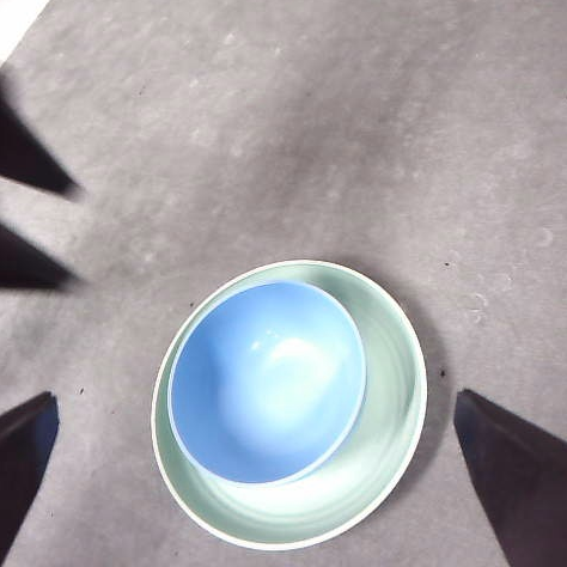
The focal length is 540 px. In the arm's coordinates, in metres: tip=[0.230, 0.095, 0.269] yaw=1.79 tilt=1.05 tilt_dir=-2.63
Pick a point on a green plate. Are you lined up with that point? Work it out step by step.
Green plate: pixel (389, 388)
Where the gripper would land if lowered straight down: (446, 559)
Offset right in the image ≈ -0.016 m
Offset up in the image ≈ 0.102 m
Image right, in the arm's axes = (cos(yaw), sin(yaw)) = (cos(1.79), sin(1.79)) = (-0.217, 0.976)
Image up, in the arm's axes = (-sin(yaw), cos(yaw)) = (-0.976, -0.217)
Move = offset right × image right + offset up × image up = -0.016 × (-0.217, 0.976) + 0.102 × (-0.976, -0.217) = (-0.096, -0.038) m
New position = tip + move = (0.230, 0.095) + (-0.096, -0.038) = (0.134, 0.057) m
Length of the move = √((-0.096)² + (-0.038)²) = 0.103 m
Lined up (within 0.02 m)? 0.103 ≥ 0.02, so no
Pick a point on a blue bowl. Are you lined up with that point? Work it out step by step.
Blue bowl: pixel (263, 382)
Where the gripper would land if lowered straight down: (446, 559)
Offset right in the image ≈ -0.106 m
Offset up in the image ≈ 0.119 m
Image right, in the arm's axes = (cos(yaw), sin(yaw)) = (cos(1.79), sin(1.79)) = (-0.217, 0.976)
Image up, in the arm's axes = (-sin(yaw), cos(yaw)) = (-0.976, -0.217)
Move = offset right × image right + offset up × image up = -0.106 × (-0.217, 0.976) + 0.119 × (-0.976, -0.217) = (-0.093, -0.129) m
New position = tip + move = (0.230, 0.095) + (-0.093, -0.129) = (0.137, -0.034) m
Length of the move = √((-0.093)² + (-0.129)²) = 0.159 m
Lined up (within 0.02 m)? 0.159 ≥ 0.02, so no
